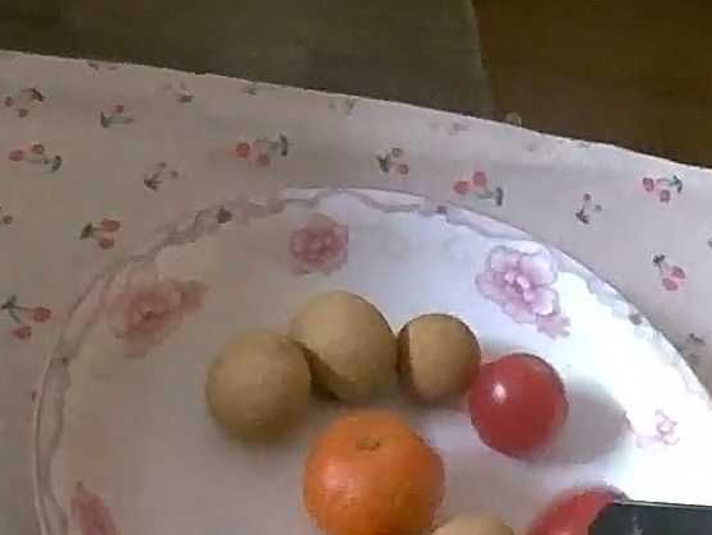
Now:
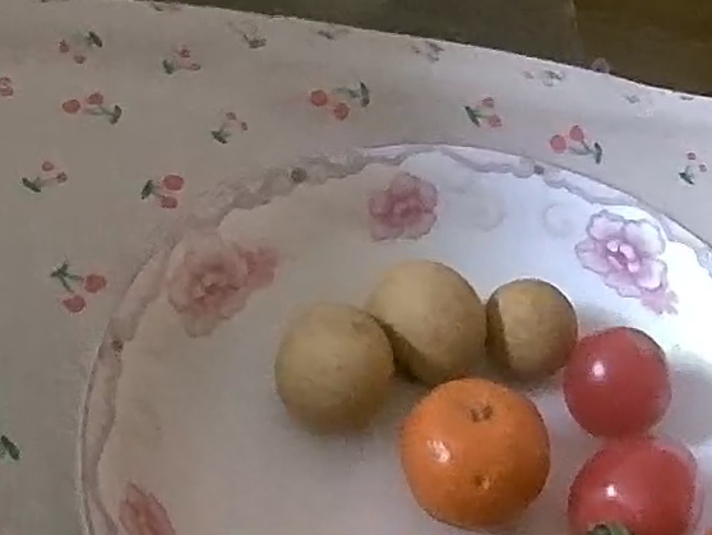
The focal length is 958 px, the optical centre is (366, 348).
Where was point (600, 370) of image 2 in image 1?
[501, 393]
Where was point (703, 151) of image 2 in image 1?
[599, 193]
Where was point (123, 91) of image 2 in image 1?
[62, 142]
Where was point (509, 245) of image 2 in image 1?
[415, 276]
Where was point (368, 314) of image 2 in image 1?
[289, 339]
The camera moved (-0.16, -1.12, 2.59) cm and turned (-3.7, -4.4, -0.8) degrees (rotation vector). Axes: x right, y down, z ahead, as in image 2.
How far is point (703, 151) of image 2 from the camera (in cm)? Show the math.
Same point in image 1: (599, 193)
Lens distortion: too large to triangulate
Depth ≈ 32.1 cm
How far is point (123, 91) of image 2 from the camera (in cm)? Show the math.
Same point in image 1: (62, 142)
Lens distortion: too large to triangulate
Depth ≈ 29.1 cm
